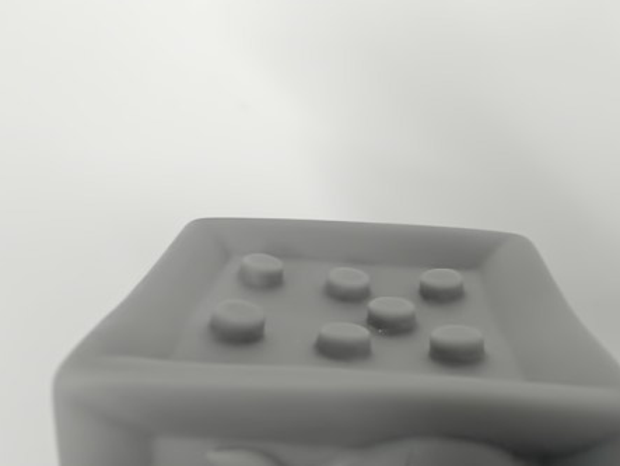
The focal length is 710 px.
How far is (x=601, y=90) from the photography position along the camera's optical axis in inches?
8.44

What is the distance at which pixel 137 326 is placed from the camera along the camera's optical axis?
0.078 m

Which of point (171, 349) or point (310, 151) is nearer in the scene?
point (171, 349)

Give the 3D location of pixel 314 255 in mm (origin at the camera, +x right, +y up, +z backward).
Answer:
(1, -3, -100)

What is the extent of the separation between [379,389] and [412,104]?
16.5 cm

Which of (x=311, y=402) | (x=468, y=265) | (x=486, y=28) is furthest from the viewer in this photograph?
(x=486, y=28)

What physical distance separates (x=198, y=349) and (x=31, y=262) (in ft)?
0.615

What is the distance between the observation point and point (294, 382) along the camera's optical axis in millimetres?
68

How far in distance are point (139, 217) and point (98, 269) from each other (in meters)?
0.023

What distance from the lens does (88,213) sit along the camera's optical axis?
23.7 cm

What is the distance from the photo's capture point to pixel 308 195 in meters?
0.230

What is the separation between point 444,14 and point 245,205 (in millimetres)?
86

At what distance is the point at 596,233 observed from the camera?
8.90 inches

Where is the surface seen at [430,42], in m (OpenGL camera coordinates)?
(0.037, 0.058, -0.215)

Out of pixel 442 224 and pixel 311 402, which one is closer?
pixel 311 402

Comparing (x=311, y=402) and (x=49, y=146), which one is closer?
(x=311, y=402)

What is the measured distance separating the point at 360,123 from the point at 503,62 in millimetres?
48

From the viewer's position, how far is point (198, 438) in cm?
6.9

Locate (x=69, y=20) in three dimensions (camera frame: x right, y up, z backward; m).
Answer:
(-0.072, 0.064, -0.222)

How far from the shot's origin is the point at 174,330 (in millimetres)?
77

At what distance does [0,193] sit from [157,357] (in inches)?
7.33

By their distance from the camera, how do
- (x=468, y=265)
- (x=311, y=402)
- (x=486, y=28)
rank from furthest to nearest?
(x=486, y=28), (x=468, y=265), (x=311, y=402)

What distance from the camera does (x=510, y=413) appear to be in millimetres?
67
